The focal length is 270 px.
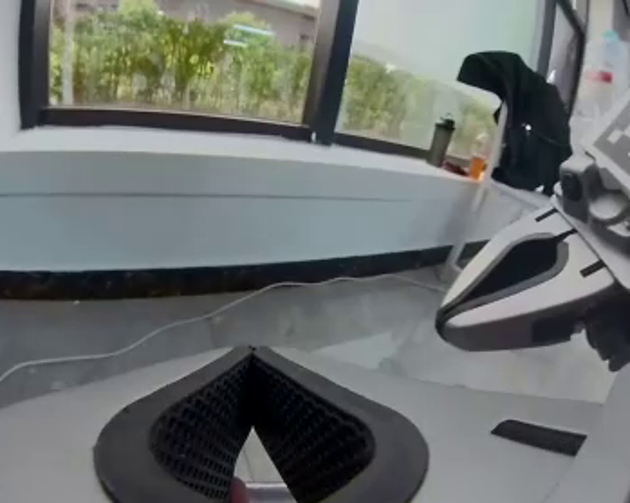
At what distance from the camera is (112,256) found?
0.497 metres

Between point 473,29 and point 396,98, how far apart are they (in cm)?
60.9

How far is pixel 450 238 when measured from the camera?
1.128 metres

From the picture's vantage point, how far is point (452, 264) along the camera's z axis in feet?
3.361

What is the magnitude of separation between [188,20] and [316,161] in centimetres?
58.3

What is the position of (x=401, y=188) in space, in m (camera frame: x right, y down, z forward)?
(0.264, -0.184, 0.820)

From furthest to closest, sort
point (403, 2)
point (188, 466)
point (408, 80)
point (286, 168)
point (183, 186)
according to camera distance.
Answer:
point (408, 80) > point (403, 2) > point (286, 168) > point (183, 186) > point (188, 466)

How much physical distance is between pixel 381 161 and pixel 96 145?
0.797 m

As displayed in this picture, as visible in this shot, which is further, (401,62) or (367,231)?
(401,62)

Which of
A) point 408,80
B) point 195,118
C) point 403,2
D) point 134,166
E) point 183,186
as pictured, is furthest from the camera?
point 408,80

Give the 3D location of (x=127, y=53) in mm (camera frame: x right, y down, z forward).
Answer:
(-515, -572, 536)

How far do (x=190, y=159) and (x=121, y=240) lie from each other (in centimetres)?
23.7

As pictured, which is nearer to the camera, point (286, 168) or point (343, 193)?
point (286, 168)

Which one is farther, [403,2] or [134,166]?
[403,2]

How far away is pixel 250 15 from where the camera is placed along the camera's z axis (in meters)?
0.643

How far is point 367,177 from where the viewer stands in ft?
2.396

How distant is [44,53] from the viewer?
1.223 feet

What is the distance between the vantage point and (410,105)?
1105 mm

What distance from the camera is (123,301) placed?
1.827 feet

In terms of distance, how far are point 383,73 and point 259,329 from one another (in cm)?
102.1

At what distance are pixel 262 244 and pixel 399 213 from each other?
1.499 feet

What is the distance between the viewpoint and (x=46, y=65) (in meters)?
0.401

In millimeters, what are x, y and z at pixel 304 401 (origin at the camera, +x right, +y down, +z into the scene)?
(-2, 47, 84)
